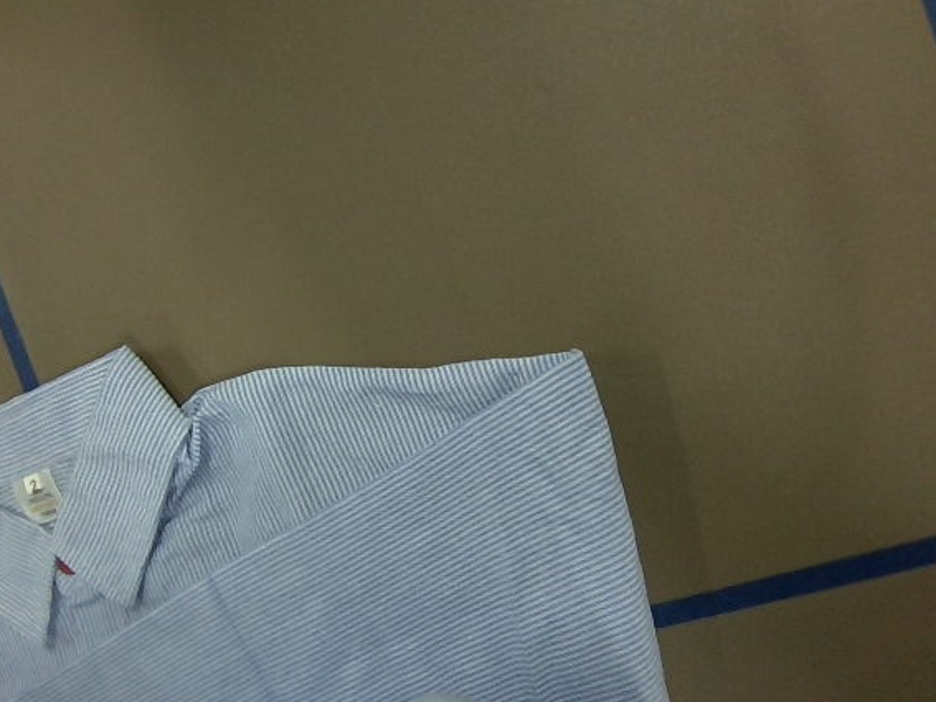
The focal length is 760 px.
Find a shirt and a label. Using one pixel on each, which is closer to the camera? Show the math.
Shirt: pixel (314, 549), depth ≈ 32.2 cm
Label: pixel (38, 496), depth ≈ 36.5 cm
Depths: 32.2 < 36.5
Answer: shirt
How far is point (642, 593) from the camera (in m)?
0.284
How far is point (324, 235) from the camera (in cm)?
31.2
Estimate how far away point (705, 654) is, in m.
0.291
